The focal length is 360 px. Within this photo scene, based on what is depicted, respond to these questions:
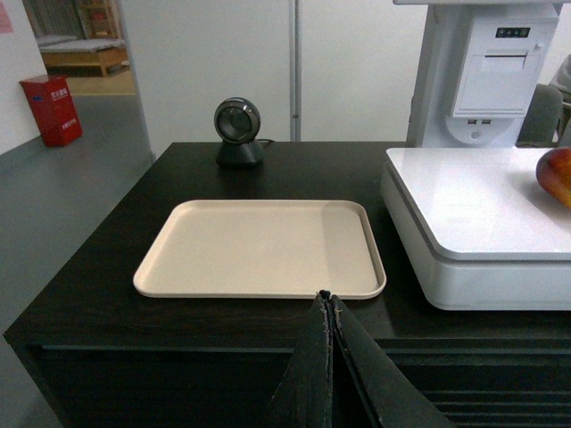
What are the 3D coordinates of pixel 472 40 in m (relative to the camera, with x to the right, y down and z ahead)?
(0.263, -0.272, 0.528)

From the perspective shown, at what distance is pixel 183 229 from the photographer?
1.754 feet

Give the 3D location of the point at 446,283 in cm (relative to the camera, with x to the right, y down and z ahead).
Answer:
(15.2, 6.0, 35.8)

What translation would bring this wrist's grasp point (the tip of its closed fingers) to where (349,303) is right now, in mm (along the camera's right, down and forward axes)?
(53, 69, 305)

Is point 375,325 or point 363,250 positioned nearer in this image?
point 375,325

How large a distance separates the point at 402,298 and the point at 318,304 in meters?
0.345

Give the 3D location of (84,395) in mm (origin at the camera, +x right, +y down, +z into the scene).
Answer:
(-248, 204, 419)

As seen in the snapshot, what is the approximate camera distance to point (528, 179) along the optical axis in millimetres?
477

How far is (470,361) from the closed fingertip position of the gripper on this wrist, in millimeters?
345

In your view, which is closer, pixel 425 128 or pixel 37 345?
pixel 37 345

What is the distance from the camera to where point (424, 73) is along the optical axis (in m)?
0.623

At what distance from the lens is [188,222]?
21.73 inches

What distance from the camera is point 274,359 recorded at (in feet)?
1.237

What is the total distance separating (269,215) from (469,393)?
354 millimetres

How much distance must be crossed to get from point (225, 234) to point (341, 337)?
1.501 feet

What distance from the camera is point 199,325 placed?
38.2 centimetres

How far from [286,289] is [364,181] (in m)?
0.324

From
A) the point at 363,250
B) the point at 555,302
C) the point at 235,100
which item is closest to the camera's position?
the point at 555,302

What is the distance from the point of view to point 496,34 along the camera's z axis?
20.65 inches

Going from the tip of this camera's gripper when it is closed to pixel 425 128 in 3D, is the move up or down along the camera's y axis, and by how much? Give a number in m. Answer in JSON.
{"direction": "up", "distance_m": 0.191}

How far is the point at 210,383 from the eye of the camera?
1.301ft

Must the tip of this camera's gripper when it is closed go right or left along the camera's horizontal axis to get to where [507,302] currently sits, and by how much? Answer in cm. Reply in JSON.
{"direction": "right", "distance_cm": 20.9}

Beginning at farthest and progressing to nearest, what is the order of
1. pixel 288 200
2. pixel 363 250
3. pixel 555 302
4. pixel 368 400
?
pixel 288 200 > pixel 363 250 > pixel 555 302 > pixel 368 400

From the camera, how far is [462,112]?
0.582m

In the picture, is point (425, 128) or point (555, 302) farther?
point (425, 128)

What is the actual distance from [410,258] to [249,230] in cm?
23.2

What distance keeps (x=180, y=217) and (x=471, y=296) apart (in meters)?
0.419
